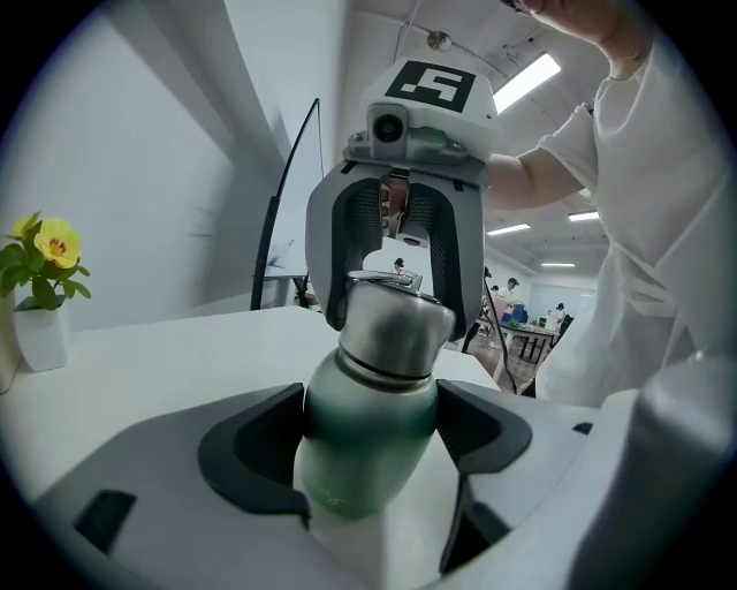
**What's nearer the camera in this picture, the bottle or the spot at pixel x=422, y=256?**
The bottle

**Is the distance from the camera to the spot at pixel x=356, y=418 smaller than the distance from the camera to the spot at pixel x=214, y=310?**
Yes

